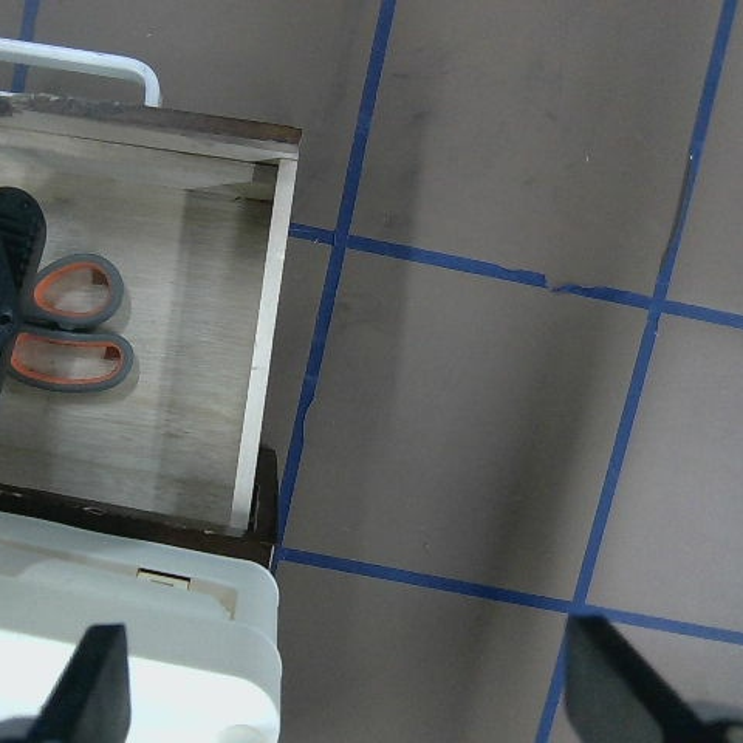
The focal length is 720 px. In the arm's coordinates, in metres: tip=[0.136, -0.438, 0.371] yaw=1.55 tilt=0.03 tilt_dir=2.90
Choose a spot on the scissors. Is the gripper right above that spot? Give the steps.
Scissors: pixel (67, 325)
Where the gripper would land: (302, 419)
Offset right in the image ≈ -0.136 m
Offset up in the image ≈ 0.072 m
Image right, in the arm's axes = (cos(yaw), sin(yaw)) = (cos(1.55), sin(1.55)) = (0.021, 1.000)
Image up, in the arm's axes = (-sin(yaw), cos(yaw)) = (-1.000, 0.021)
Move = offset right × image right + offset up × image up = -0.136 × (0.021, 1.000) + 0.072 × (-1.000, 0.021) = (-0.075, -0.134) m
Goal = tip + move = (0.136, -0.438) + (-0.075, -0.134) = (0.061, -0.572) m
Distance to move = √((-0.075)² + (-0.134)²) = 0.154 m
Lined up (within 0.02 m)? 0.154 ≥ 0.02, so no
